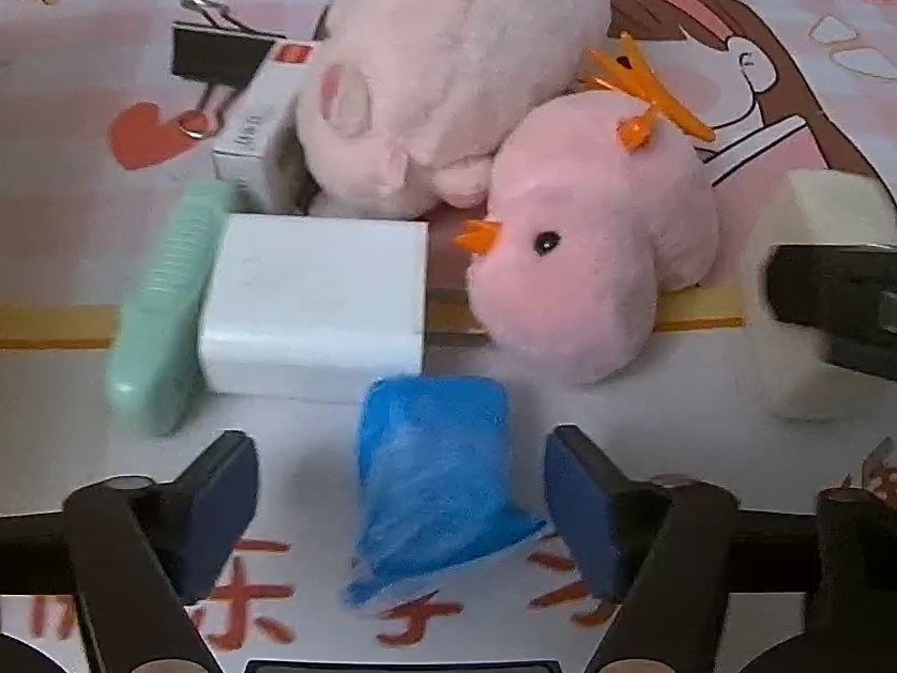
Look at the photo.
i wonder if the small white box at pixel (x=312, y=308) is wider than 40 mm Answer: yep
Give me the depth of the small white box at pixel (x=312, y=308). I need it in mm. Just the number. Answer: 182
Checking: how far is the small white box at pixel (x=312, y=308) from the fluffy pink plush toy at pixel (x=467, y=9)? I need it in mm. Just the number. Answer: 84
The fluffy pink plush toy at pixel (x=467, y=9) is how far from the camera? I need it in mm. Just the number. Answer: 196
